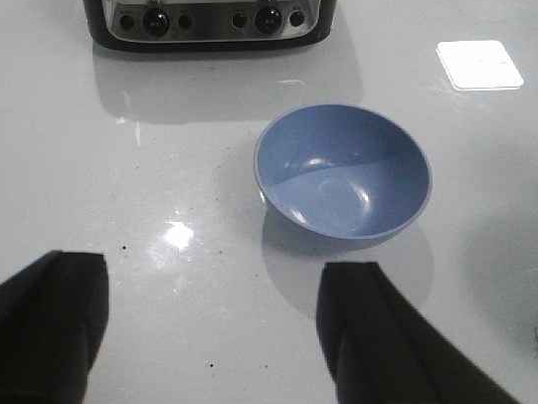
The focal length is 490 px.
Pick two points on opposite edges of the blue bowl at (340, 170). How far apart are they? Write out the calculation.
Physical span ≈ 13.3 cm
Edge pixels: (258, 144), (427, 200)
Span in the image = sqrt((427 - 258)^2 + (200 - 144)^2) = 178 px
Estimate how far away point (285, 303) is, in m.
0.365
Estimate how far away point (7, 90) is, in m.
0.506
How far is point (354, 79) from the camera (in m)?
0.517
